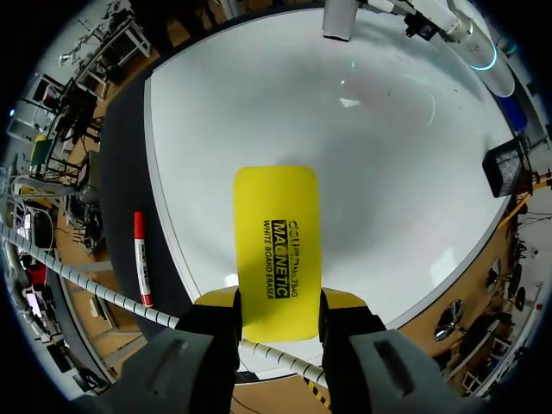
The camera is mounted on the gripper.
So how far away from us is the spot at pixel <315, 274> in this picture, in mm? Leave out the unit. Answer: 94
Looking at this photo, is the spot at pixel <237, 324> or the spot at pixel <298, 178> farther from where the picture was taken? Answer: spot at pixel <298, 178>
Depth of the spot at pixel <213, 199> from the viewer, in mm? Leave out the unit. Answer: 188
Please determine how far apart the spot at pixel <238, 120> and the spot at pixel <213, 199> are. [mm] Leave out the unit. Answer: 99
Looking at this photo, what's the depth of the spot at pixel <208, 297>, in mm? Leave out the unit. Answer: 82
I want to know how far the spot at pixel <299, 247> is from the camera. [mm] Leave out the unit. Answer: 94
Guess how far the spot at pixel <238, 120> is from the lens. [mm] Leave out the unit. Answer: 194
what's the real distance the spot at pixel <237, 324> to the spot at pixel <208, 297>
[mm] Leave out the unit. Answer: 21
